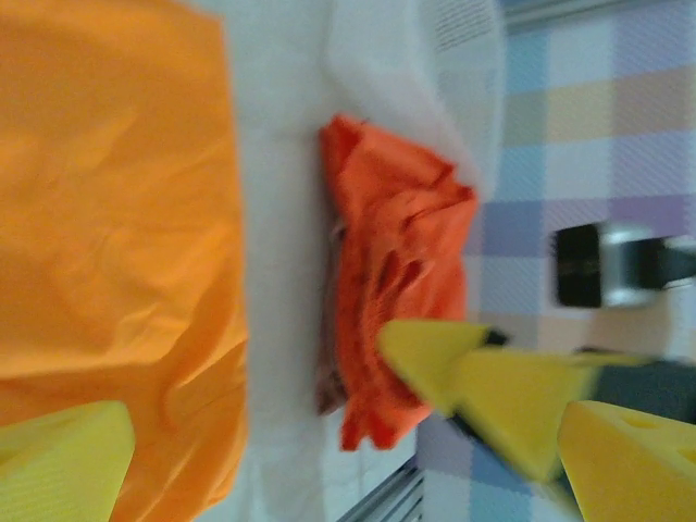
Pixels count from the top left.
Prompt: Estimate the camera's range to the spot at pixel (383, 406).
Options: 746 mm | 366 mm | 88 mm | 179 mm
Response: 366 mm

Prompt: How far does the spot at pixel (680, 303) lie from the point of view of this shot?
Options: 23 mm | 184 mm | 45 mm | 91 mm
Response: 184 mm

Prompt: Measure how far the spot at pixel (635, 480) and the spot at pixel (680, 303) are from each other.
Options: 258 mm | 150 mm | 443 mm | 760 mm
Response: 150 mm

